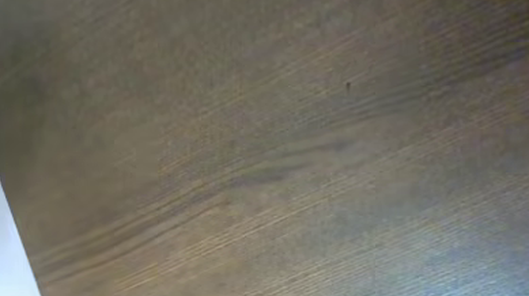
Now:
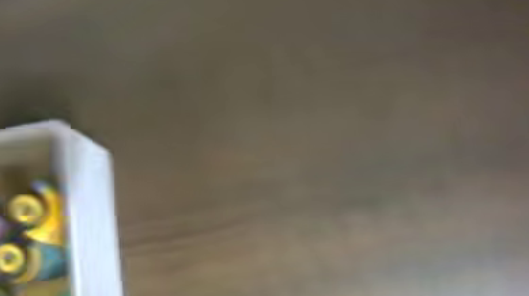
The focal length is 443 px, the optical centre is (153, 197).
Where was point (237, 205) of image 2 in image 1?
[143, 206]
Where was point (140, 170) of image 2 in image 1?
[36, 190]
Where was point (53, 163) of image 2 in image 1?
out of view
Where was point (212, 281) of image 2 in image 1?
[137, 292]
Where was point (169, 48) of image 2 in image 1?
[32, 47]
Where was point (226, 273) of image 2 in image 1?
[149, 280]
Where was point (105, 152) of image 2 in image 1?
out of view
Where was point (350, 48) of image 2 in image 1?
[224, 2]
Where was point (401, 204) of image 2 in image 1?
[313, 166]
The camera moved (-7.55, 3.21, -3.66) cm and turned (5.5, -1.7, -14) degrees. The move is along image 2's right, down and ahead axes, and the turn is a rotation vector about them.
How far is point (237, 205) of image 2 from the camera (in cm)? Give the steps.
In image 1: (143, 206)
Lens distortion: small
Without the rotation = (143, 206) rotated by (-5.5, 1.7, 14) degrees = (149, 247)
Shift in x = 149 - 237 = -88 px
Pixels from centre = 149 - 153 = -4 px
Depth = (focal length · move right - pixels from centre · move ahead) / shift = (443 · (-7.55) - (-4) · (-3.66)) / (-88) = (-3344.65 - 14.64) / (-88) = -3359.29 / (-88) = 38.2 cm
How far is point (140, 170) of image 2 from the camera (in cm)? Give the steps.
In image 1: (36, 190)
Lens distortion: small
Without the rotation = (36, 190) rotated by (-5.5, 1.7, 14) degrees = (50, 206)
Shift in x = 50 - 140 = -90 px
Pixels from centre = 50 - 153 = -103 px
Depth = (focal length · move right - pixels from centre · move ahead) / shift = (443 · (-7.55) - (-103) · (-3.66)) / (-90) = (-3344.65 - 376.98) / (-90) = -3721.63 / (-90) = 41.4 cm
